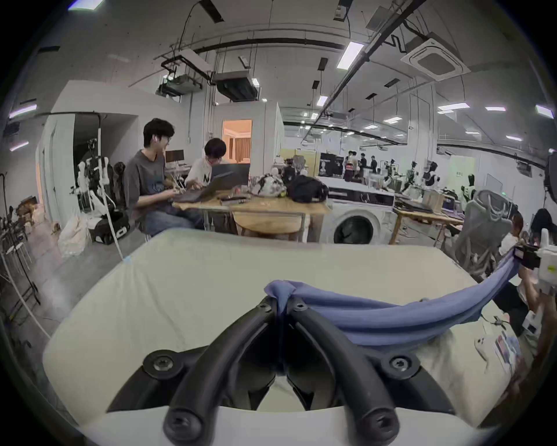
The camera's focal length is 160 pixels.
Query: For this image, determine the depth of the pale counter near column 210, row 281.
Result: 0.556 m
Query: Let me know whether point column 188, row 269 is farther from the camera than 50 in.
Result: no
